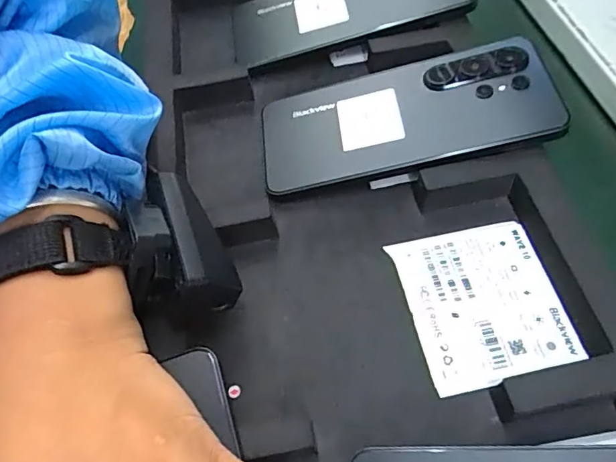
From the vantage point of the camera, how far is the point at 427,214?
0.29 m

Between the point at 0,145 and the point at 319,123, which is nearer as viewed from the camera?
the point at 0,145

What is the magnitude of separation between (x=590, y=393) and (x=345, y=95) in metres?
0.21

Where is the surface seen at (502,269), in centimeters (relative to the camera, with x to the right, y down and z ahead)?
(10.1, 2.0, 26.3)

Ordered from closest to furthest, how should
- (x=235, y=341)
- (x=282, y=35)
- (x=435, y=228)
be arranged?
(x=235, y=341), (x=435, y=228), (x=282, y=35)

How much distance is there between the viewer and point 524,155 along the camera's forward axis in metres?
0.28

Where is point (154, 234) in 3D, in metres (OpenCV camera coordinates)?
(-0.066, 0.001, 0.216)

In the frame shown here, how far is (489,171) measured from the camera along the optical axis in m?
0.27

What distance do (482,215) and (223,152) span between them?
0.16 m

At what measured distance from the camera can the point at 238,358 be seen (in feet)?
0.81

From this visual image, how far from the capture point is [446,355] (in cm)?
24.1

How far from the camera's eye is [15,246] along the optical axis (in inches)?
7.74

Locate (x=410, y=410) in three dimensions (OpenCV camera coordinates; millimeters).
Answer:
(46, 81, 229)

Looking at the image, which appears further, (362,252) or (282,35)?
(282,35)

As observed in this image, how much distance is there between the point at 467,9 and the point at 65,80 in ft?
0.86

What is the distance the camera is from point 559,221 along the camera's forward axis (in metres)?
0.26

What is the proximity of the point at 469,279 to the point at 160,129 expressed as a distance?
0.658 ft

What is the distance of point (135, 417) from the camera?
0.569 ft

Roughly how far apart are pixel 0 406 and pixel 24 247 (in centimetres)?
6.0

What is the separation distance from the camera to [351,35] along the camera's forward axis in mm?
356

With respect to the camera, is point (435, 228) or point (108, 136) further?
point (435, 228)

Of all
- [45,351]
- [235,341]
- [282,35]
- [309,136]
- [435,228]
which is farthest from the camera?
[282,35]

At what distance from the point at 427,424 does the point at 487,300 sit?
0.07m
